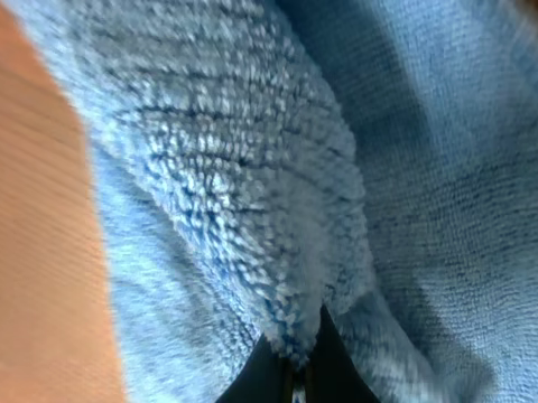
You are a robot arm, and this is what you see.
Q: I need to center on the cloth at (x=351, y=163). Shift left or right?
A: Right.
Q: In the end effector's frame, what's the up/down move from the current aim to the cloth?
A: Up 4cm.
